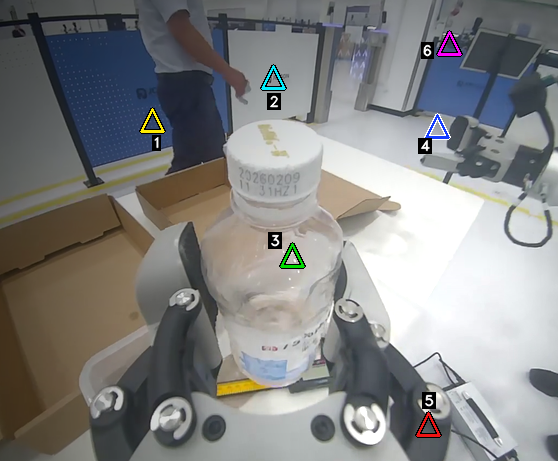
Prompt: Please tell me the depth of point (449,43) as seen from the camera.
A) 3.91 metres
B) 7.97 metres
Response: A

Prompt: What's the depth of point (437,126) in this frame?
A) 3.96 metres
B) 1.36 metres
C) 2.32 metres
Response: A

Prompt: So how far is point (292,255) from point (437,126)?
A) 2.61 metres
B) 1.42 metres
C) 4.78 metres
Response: C

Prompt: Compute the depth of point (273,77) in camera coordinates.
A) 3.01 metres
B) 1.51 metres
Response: A

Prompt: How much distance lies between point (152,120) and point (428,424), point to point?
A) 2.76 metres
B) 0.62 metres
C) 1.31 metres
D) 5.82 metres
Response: A

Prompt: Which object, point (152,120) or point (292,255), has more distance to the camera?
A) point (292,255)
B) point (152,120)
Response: B

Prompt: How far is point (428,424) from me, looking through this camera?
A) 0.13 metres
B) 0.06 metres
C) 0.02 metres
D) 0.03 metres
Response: B

